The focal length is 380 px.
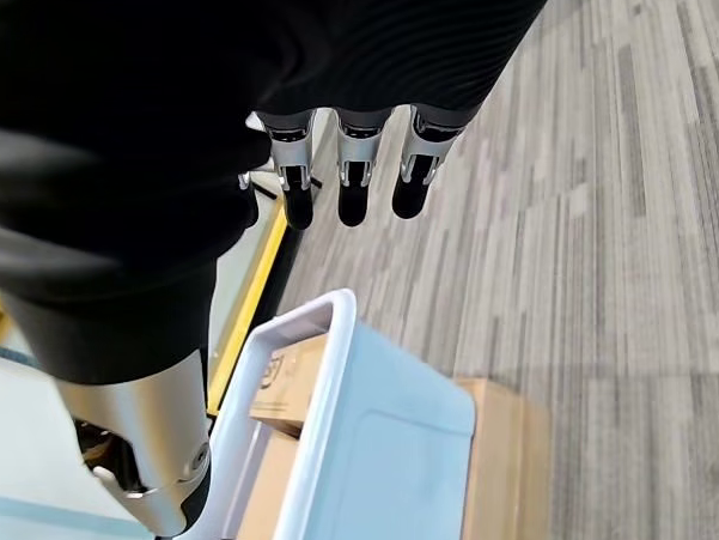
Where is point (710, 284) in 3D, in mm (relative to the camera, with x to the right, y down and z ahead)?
(468, 20, 537)

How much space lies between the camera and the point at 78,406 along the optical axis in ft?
0.201

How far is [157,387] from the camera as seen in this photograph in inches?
2.49

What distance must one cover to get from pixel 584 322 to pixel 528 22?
2.194 feet

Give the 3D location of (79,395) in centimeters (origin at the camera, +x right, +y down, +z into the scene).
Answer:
(-4.6, 2.1, 5.9)

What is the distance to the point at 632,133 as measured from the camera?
0.757 m

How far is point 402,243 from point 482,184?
30.7 centimetres

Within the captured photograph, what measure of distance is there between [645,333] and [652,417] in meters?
0.119

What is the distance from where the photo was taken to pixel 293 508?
0.321 meters

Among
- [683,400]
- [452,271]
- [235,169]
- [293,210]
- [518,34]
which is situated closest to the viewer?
[235,169]

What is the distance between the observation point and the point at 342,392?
0.379 m

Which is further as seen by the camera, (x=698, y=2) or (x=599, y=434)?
(x=698, y=2)

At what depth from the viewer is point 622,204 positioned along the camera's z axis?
70.4 centimetres

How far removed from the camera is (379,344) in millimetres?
434

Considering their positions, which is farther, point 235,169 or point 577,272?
point 577,272

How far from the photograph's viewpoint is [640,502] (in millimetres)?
479

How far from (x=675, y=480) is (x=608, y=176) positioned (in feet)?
1.716

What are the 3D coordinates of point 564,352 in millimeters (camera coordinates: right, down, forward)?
(339, 139, 653)

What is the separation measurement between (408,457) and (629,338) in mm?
396

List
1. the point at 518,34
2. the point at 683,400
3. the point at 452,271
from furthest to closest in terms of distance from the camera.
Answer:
the point at 452,271 > the point at 683,400 > the point at 518,34

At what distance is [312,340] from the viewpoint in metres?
0.537

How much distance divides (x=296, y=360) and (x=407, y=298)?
0.581 m

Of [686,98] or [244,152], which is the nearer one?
[244,152]
